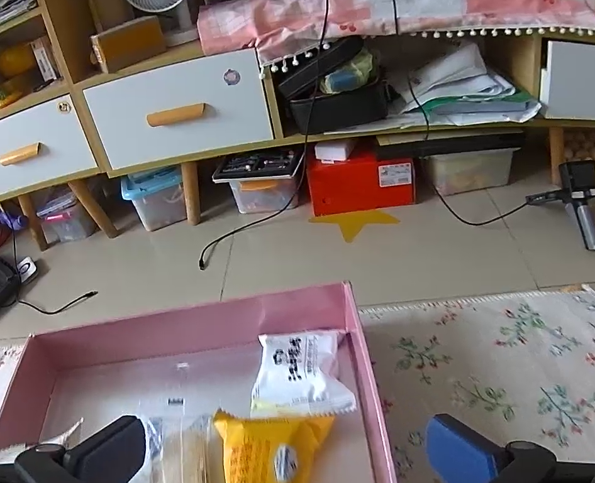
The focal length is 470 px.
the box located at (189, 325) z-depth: 318 millimetres
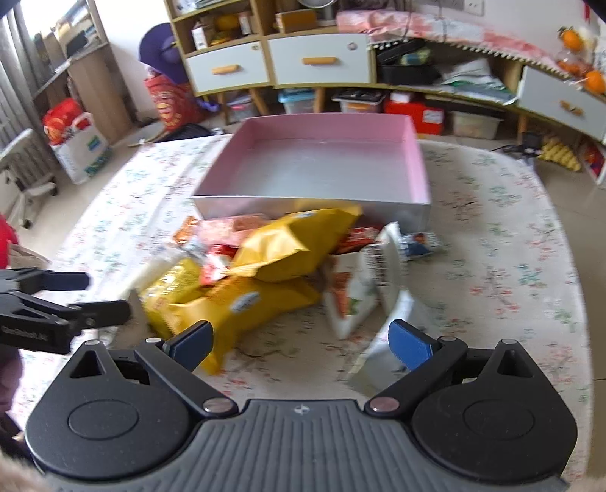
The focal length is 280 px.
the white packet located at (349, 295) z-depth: 200 millimetres
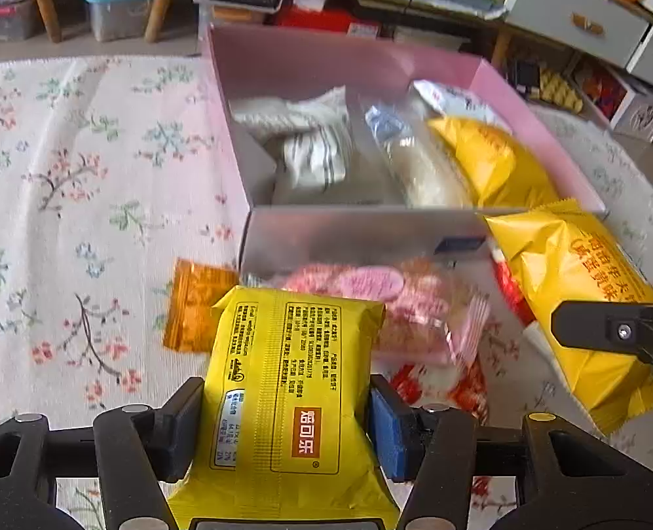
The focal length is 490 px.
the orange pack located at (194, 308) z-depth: 211 millimetres
